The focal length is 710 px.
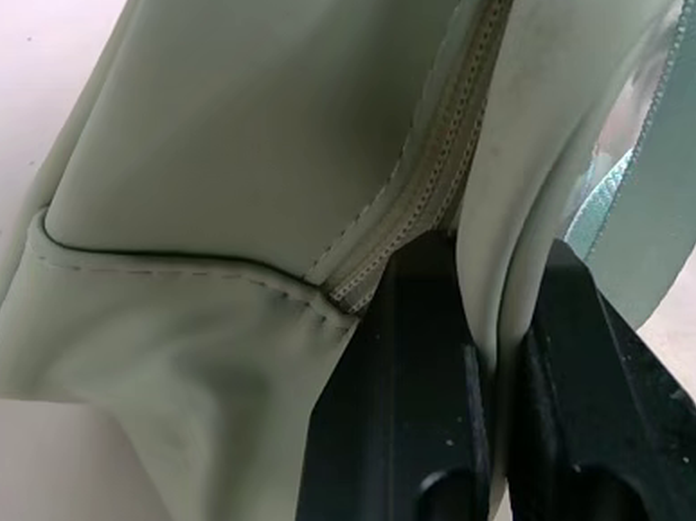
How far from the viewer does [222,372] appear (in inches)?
4.53

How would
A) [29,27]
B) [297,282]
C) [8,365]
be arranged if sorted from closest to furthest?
[297,282]
[8,365]
[29,27]

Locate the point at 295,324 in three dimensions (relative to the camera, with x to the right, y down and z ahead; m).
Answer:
(-0.008, 0.009, 0.108)

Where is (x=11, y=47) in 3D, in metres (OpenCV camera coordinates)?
(-0.113, -0.072, 0.243)

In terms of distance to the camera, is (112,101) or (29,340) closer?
(112,101)

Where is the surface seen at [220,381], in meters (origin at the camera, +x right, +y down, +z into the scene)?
(-0.020, 0.019, 0.116)

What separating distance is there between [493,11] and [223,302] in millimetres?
57

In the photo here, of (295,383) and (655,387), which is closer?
(655,387)

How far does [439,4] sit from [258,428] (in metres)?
0.074

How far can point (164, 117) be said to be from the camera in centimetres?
8.4

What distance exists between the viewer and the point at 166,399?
121 mm

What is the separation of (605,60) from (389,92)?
3.3 centimetres

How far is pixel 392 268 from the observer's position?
3.01 inches

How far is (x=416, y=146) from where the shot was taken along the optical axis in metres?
0.087

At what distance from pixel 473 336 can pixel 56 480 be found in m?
0.112

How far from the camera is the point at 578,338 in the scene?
64 millimetres

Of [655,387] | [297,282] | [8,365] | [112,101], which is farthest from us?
[8,365]

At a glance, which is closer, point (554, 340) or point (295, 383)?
point (554, 340)

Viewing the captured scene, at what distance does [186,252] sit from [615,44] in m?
0.065

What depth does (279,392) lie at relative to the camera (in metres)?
0.115

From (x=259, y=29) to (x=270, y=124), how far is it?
0.013 meters

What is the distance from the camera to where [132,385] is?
0.121 metres

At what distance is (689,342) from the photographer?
0.732ft
